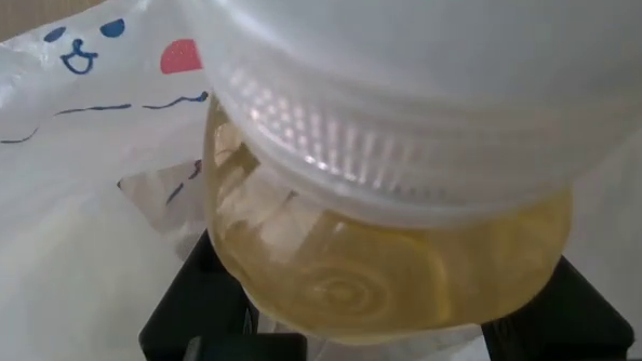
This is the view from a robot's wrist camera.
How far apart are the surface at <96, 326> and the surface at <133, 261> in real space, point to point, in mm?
Somewhere around 30 mm.
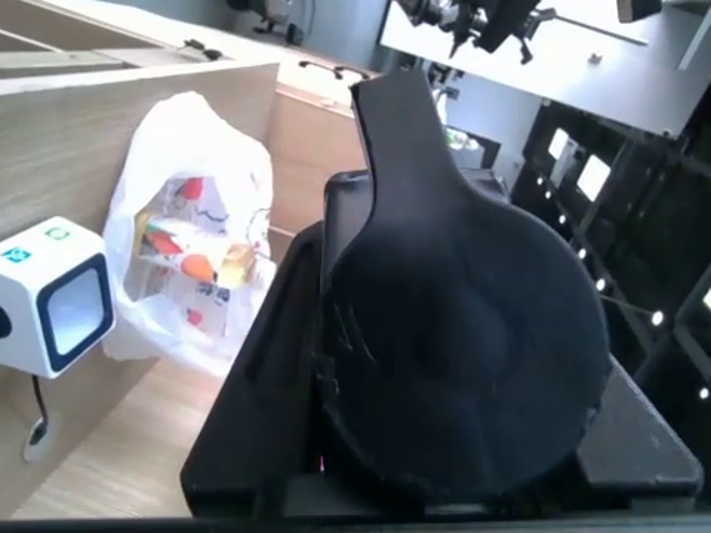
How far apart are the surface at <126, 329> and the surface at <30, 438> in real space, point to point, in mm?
Somewhere around 162 mm.
